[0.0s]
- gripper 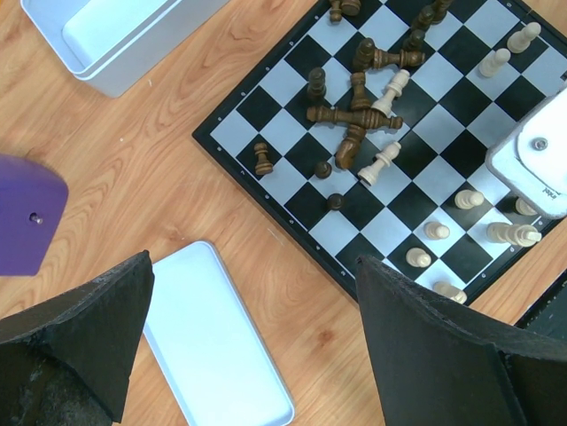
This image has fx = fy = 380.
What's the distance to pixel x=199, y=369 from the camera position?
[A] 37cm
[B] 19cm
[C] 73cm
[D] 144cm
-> [A] 37cm
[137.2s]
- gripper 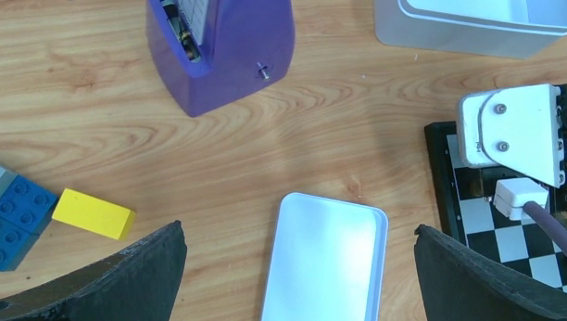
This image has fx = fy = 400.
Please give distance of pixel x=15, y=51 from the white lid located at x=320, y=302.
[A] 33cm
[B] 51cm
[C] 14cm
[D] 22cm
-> [A] 33cm
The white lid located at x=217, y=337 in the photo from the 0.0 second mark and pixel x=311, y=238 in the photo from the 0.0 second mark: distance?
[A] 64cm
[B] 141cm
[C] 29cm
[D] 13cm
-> [D] 13cm
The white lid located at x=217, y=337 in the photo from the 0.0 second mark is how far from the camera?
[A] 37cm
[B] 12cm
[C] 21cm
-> [A] 37cm
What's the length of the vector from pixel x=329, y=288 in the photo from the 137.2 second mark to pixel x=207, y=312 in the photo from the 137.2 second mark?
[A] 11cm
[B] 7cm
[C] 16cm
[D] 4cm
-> [A] 11cm
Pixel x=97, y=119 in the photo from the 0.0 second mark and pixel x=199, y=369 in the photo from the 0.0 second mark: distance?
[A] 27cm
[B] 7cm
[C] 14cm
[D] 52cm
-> [A] 27cm
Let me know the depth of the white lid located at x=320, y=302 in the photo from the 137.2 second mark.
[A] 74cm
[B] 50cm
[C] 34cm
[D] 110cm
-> [C] 34cm
